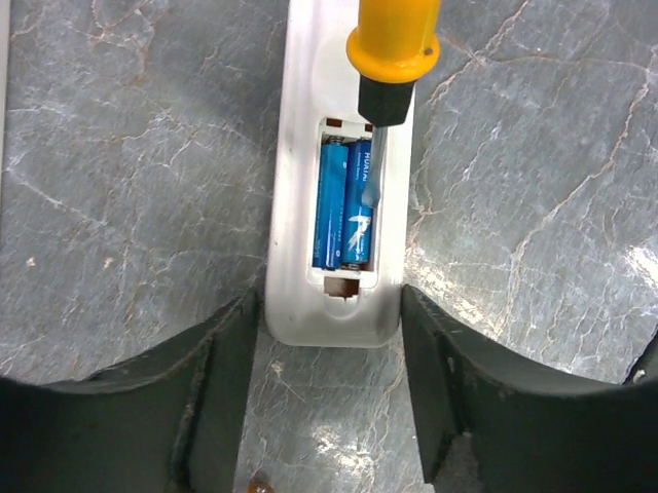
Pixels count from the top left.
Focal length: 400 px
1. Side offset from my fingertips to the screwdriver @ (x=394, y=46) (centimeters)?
From here, 1.4 centimeters right.
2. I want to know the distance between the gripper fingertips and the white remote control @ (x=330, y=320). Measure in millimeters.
Around 15 millimeters to the white remote control @ (x=330, y=320).
